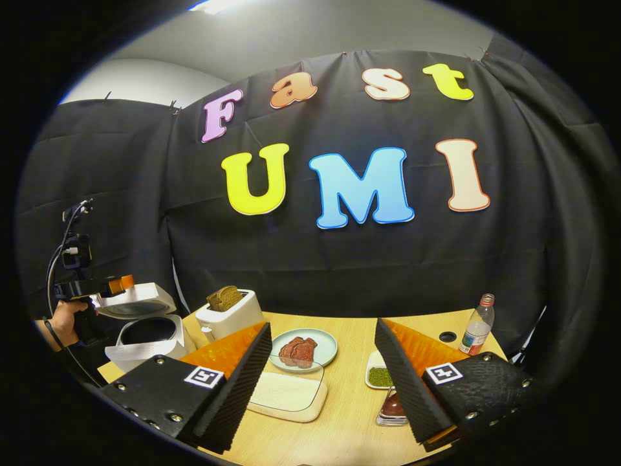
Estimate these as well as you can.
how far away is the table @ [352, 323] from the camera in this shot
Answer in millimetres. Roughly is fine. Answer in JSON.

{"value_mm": 595}

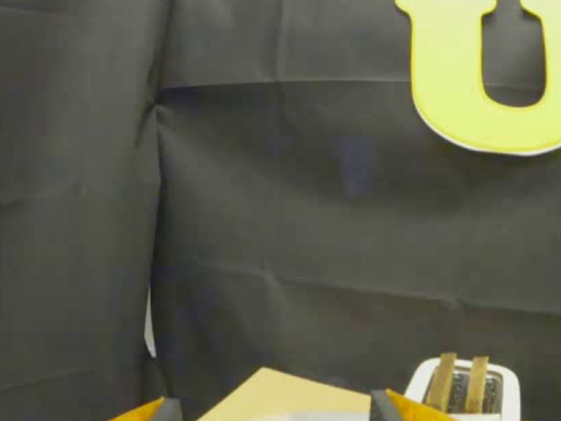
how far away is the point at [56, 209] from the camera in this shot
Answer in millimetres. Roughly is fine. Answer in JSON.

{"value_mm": 731}

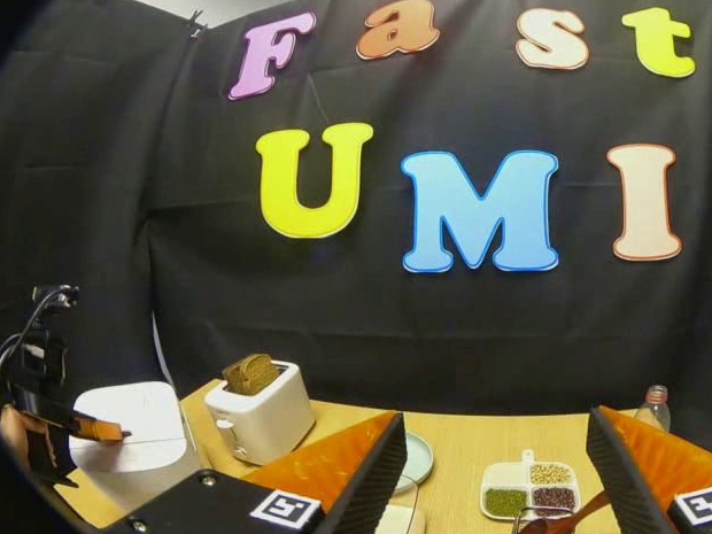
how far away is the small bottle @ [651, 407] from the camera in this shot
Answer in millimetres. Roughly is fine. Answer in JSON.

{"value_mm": 335}

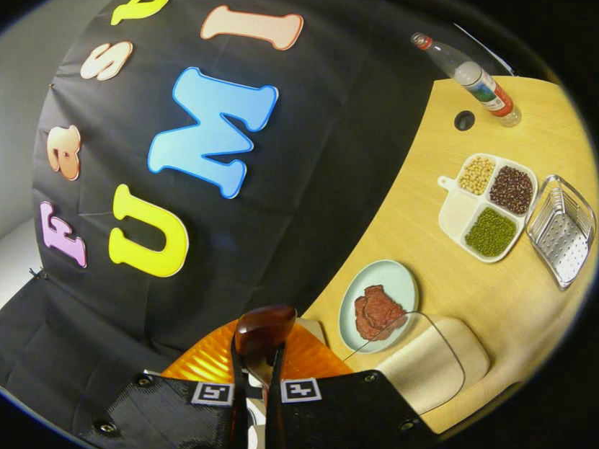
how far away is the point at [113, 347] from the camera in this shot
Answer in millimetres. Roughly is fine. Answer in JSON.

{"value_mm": 671}

